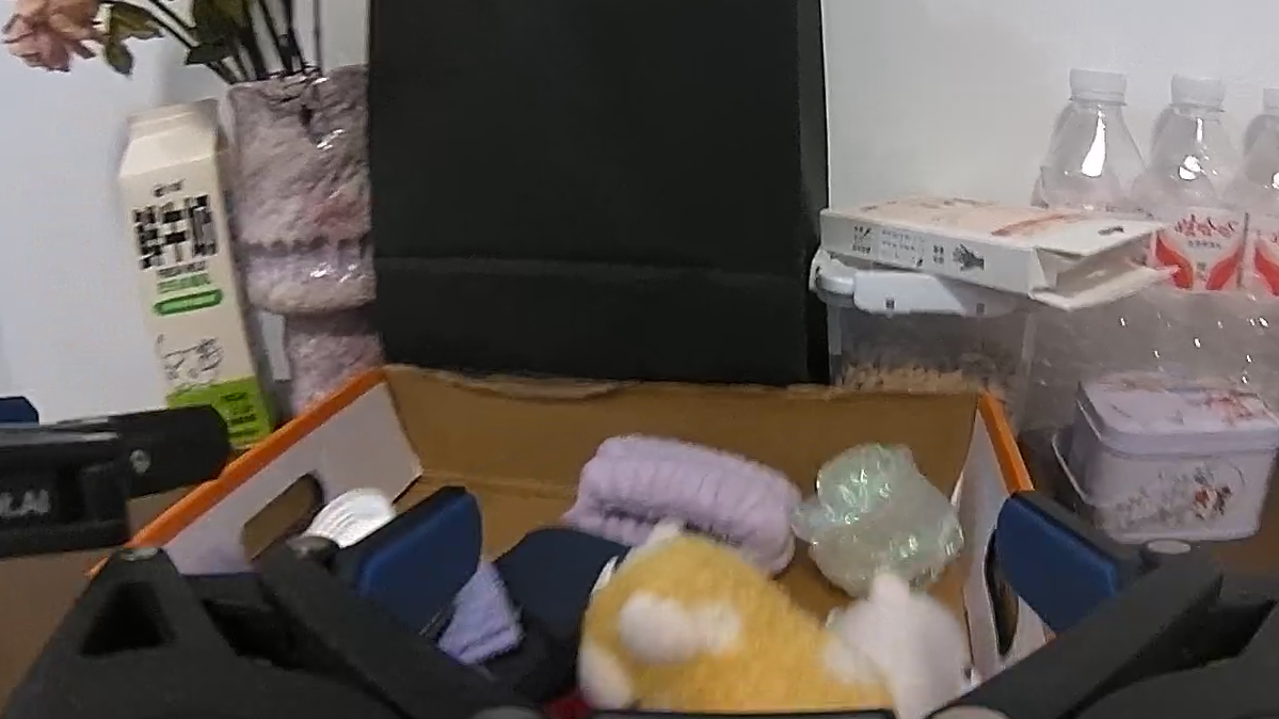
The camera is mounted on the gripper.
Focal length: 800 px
> From the camera's view, which side of the iridescent wrapped cup should I push, right or left, to slide it toward the bottles seen at (1187, 170)?
Left
> With a dark bar growing down from the image's top, would the iridescent wrapped cup stay uncovered longer than the bottles seen at (1187, 170)?
Yes
> To drag the iridescent wrapped cup away from the bottles seen at (1187, 170), should I pull it leftward in the picture?
Yes
> Were the photo printed and hung upside down on a wall, which of the iridescent wrapped cup or the bottles seen at (1187, 170) would be seen nearer the floor?
The bottles
